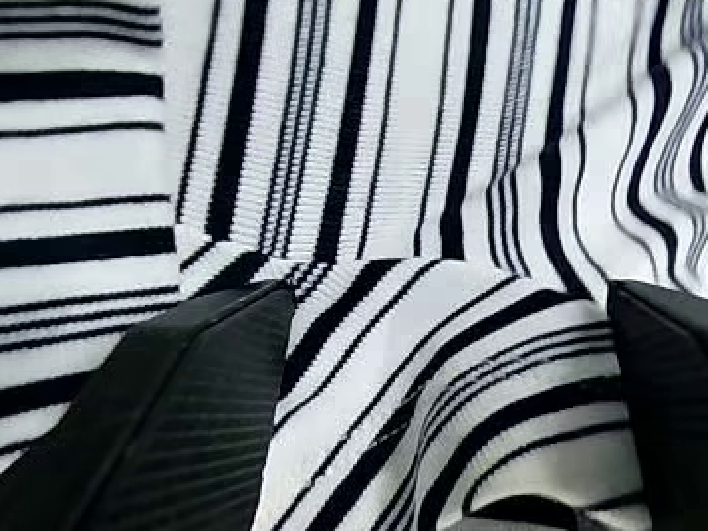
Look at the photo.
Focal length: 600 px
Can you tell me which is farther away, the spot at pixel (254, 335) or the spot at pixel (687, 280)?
the spot at pixel (687, 280)
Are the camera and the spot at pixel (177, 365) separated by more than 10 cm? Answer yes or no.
no
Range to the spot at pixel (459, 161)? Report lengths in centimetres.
roughly 11.8 cm
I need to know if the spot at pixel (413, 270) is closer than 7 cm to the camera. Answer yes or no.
no
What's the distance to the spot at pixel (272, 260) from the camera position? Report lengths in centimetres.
roughly 10.9 cm
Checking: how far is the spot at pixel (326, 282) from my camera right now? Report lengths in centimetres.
roughly 11.0 cm
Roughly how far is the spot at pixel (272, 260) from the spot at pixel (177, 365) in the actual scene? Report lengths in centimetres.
roughly 4.2 cm
